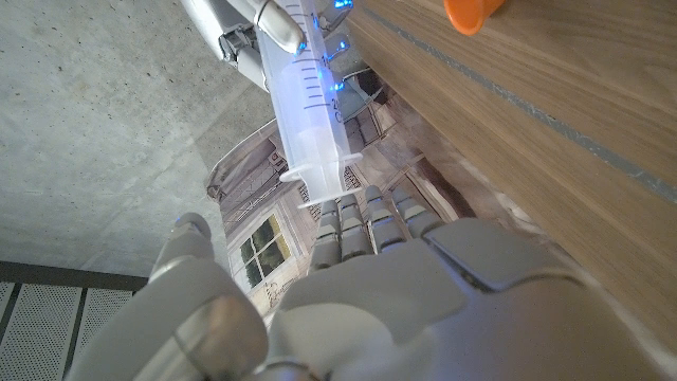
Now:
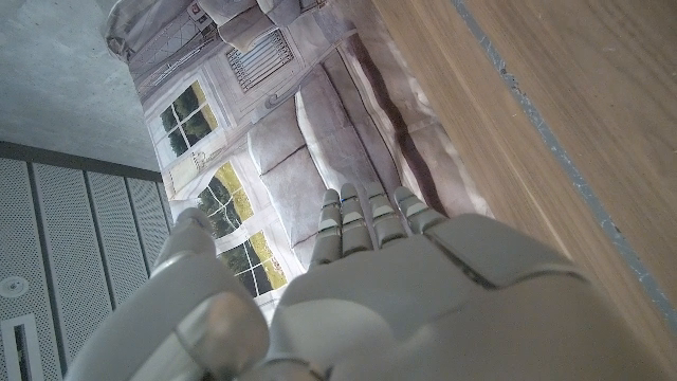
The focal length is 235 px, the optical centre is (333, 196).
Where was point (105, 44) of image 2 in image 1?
[205, 192]
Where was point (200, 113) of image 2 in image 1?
[275, 244]
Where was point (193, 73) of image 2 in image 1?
[270, 208]
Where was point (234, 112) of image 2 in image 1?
[306, 241]
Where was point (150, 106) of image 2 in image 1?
[233, 239]
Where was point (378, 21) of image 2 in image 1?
[444, 143]
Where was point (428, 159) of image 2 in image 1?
hidden
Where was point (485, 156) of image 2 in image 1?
[671, 302]
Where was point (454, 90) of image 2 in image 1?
[581, 215]
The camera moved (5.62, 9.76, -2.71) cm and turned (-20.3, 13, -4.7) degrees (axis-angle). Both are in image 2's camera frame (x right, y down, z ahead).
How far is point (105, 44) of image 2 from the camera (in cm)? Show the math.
In image 1: (205, 192)
Lens distortion: small, but non-square pixels can throw off triangulation
Depth by eye ≈ 91.6 cm
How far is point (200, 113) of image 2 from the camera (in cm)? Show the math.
In image 1: (275, 244)
Lens distortion: small, but non-square pixels can throw off triangulation
Depth by eye ≈ 78.5 cm
